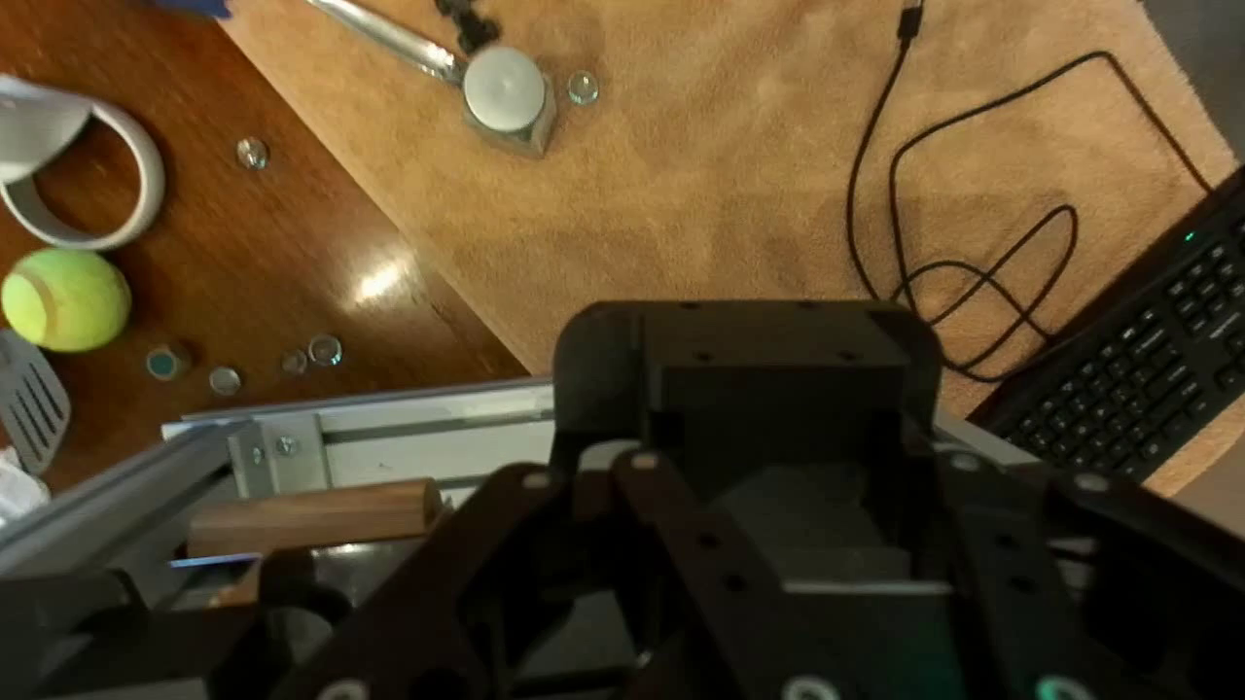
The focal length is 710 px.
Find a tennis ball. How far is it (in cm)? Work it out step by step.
Location: (66, 298)
Endpoints: (66, 250), (66, 353)
Size in pixels = 353 - 250 = 103 px
Real size: about 6.3 cm
Distance = focal length * real size / size in pixels = 710 * 6.3 / 103 = 43.4 cm
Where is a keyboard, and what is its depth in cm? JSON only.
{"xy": [1149, 361], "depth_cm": 52.4}
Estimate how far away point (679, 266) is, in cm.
50.6
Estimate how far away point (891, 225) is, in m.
0.513
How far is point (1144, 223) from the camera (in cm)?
52.6
